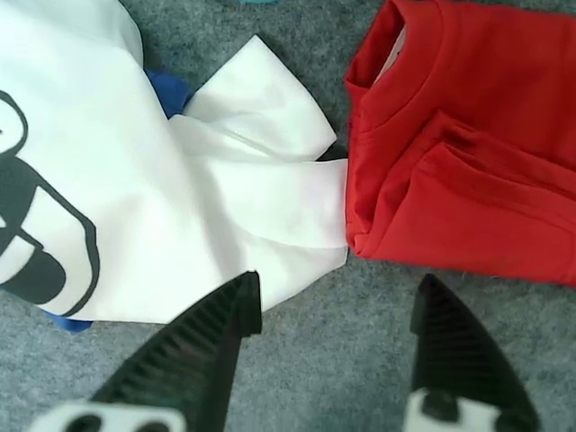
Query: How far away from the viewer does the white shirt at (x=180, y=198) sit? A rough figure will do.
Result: 17 cm from the camera.
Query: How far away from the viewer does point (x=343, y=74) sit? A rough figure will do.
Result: 21 cm from the camera.
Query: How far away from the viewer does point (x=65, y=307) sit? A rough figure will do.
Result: 18 cm from the camera.
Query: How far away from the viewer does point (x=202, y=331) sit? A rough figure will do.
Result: 10 cm from the camera.
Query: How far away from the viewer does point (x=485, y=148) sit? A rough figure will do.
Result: 20 cm from the camera.
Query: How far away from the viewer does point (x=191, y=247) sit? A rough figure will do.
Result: 18 cm from the camera.
